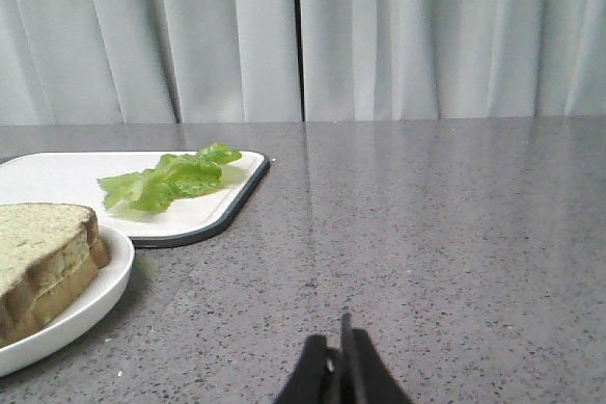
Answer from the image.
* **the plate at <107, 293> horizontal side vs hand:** Left
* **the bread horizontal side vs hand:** Left
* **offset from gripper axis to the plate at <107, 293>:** 12.8cm left; 6.2cm down
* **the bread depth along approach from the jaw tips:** 17.2cm
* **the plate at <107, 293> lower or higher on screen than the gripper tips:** Higher
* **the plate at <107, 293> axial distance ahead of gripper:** 15.7cm
